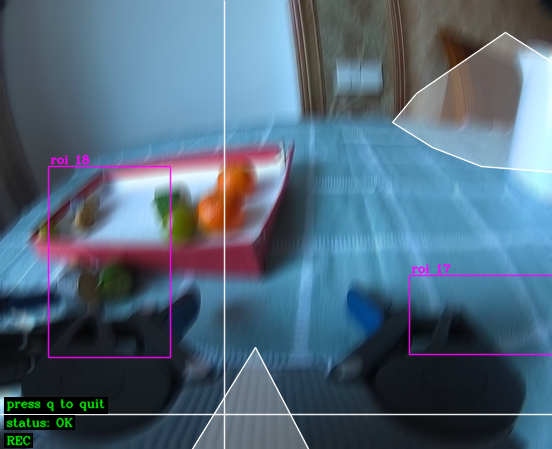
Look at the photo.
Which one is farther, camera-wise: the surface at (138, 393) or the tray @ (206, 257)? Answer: The tray @ (206, 257).
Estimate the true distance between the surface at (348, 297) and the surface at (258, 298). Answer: 2.4 inches.
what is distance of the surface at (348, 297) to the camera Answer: 5.7 inches.
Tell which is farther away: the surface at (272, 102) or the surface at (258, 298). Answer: The surface at (272, 102).
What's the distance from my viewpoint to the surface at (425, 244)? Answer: 7.5 inches.
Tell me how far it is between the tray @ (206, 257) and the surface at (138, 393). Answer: 5.4 inches.
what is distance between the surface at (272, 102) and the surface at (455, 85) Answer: 29.1 inches.
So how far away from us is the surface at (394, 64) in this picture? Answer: 28.1 inches.
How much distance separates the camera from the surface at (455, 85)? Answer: 28.0 inches.
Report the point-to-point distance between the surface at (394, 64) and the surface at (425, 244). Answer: 33.6 inches.
